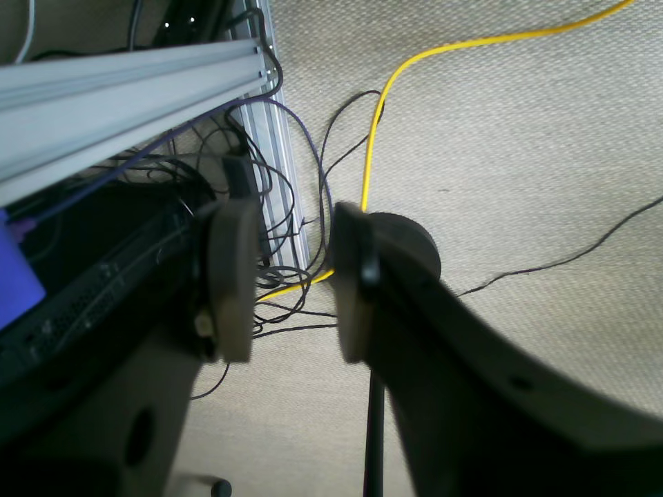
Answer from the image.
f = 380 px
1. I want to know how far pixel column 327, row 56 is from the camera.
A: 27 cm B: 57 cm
B
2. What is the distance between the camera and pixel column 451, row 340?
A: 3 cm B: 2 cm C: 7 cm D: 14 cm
C
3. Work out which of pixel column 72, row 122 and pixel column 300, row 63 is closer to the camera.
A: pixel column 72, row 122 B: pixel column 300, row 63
A
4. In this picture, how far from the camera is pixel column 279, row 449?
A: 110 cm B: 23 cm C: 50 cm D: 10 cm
A
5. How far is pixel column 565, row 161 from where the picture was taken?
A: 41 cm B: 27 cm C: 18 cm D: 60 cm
D
